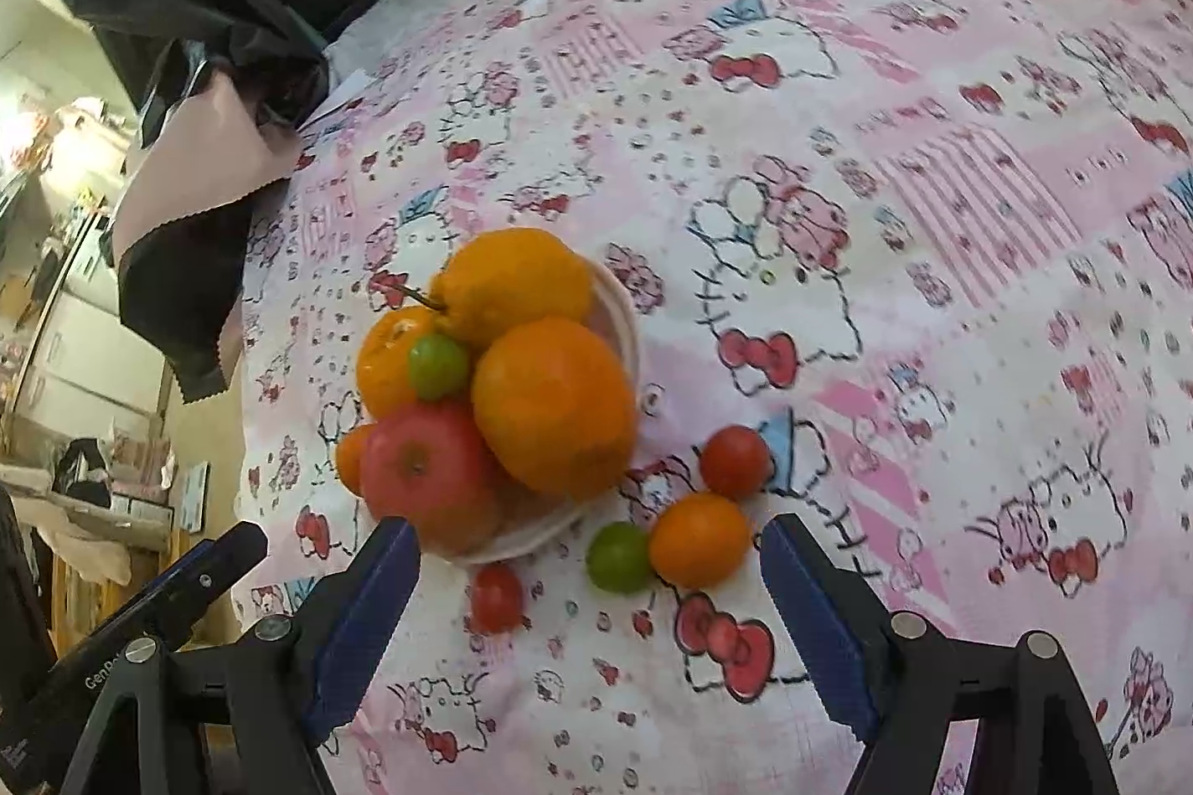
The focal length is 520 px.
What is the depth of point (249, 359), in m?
0.49
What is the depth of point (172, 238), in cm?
41.4
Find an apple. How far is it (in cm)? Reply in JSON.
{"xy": [431, 469], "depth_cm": 22.7}
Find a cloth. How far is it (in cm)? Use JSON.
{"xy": [910, 128], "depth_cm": 23.3}
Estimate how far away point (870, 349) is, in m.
0.22
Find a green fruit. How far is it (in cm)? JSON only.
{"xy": [617, 555], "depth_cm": 22.6}
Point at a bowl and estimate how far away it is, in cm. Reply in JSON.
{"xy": [611, 317], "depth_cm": 28.6}
